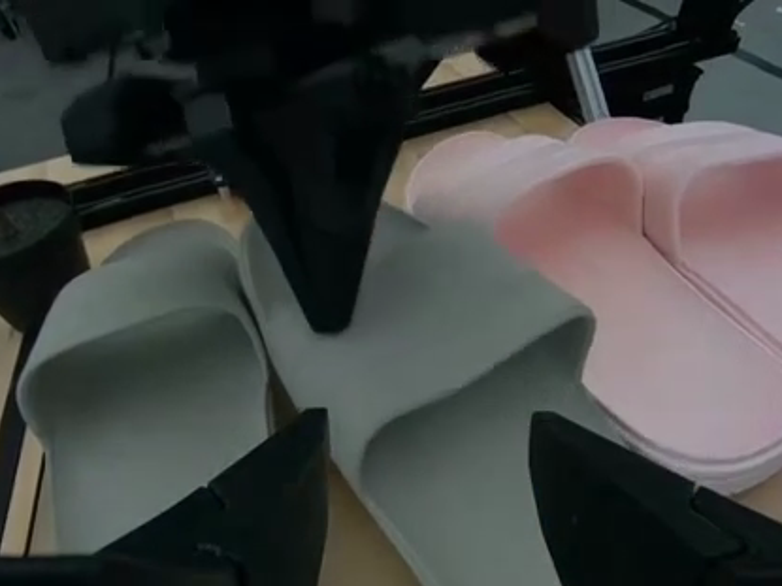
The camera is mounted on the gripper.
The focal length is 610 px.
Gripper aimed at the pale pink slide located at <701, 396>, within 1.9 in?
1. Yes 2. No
2. No

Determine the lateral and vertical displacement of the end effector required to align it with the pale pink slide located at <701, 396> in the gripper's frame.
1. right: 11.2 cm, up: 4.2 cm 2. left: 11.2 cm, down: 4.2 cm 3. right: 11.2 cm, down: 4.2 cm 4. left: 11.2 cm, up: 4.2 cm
3. right: 11.2 cm, down: 4.2 cm

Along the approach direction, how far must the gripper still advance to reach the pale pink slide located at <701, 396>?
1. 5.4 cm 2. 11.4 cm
2. 11.4 cm

